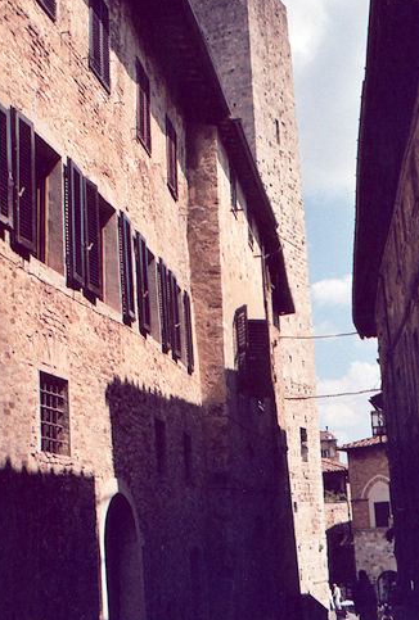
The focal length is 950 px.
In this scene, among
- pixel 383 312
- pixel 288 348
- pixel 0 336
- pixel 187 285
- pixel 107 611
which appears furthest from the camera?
pixel 288 348

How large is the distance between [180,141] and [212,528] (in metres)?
6.25

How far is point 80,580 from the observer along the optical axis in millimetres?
8736

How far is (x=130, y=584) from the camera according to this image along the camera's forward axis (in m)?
10.8

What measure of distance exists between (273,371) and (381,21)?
1217 centimetres

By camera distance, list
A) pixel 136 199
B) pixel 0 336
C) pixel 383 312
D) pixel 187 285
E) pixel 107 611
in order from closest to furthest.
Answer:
pixel 0 336, pixel 107 611, pixel 136 199, pixel 187 285, pixel 383 312

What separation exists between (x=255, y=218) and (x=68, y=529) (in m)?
14.0

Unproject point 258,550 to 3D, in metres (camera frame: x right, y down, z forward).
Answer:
(0.89, 4.34, 17.40)

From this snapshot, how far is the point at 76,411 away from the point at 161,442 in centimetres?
346

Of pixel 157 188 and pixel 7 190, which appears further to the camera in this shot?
pixel 157 188

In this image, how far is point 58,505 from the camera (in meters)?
8.41

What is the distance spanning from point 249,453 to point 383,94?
23.9 ft

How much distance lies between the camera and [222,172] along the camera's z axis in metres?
16.9

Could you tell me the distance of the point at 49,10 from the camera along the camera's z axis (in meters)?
9.50

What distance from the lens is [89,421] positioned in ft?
31.4

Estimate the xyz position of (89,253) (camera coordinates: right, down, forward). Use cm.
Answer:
(-126, -59, 996)

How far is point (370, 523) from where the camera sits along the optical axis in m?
37.7

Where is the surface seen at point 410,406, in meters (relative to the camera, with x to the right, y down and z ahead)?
(3.69, 1.76, 17.58)

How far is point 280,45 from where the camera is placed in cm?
3207

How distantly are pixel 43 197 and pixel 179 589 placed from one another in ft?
18.8

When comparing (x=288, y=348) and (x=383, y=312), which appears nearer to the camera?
(x=383, y=312)

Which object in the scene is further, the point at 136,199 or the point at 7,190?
the point at 136,199

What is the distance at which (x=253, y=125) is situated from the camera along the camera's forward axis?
28.9 m
